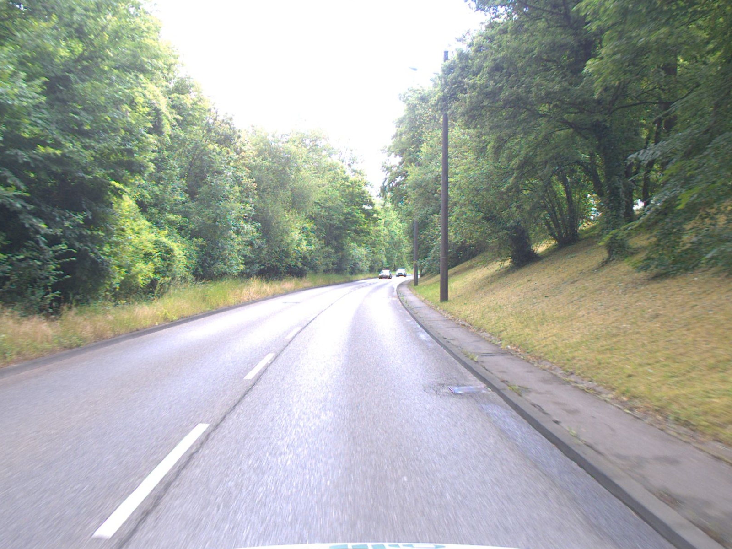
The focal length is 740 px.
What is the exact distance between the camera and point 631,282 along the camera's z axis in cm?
1542

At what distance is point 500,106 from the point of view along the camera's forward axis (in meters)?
19.5

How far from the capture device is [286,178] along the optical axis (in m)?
44.1

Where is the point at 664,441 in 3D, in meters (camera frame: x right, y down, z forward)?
(2.52, 1.34, 6.30)

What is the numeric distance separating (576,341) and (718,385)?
4.32 m

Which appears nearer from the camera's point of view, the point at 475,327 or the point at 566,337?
the point at 566,337

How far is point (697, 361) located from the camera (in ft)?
28.9

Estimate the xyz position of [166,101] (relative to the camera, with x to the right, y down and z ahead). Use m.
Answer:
(-7.60, -6.28, 27.93)

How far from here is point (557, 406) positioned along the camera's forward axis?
7917 mm

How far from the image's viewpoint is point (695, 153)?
589 inches

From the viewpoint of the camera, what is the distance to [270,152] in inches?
1725

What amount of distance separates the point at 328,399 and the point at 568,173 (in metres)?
22.8

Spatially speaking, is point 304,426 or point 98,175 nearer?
point 304,426

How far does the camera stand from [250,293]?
106ft

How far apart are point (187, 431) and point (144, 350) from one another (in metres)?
7.38

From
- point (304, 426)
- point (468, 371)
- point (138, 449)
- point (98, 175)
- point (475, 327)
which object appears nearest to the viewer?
point (138, 449)

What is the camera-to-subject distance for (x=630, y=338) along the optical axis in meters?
11.2

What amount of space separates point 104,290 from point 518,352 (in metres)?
9.49

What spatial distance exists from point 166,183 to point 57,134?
1450 cm

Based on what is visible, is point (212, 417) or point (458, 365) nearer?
point (212, 417)

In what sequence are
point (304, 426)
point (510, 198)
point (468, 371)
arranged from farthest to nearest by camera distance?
1. point (510, 198)
2. point (468, 371)
3. point (304, 426)

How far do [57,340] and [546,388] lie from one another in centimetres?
826

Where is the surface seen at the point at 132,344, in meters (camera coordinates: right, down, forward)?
(-4.68, 1.34, 14.70)
